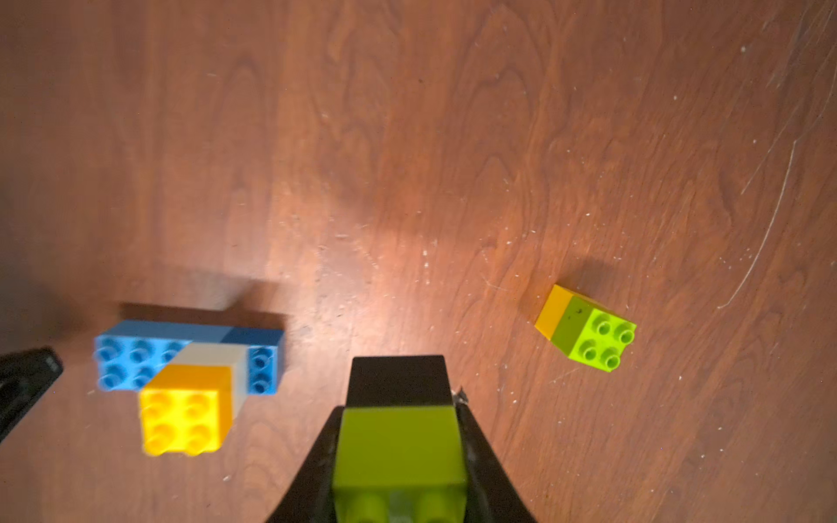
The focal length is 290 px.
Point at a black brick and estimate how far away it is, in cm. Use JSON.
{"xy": [398, 378], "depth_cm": 8.9}
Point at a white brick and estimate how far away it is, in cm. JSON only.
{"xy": [212, 357], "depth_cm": 14.9}
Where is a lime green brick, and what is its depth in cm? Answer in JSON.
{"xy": [398, 448], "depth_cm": 7.1}
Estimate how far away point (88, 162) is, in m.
0.149
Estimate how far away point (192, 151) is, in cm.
15.4
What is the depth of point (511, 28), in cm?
15.9
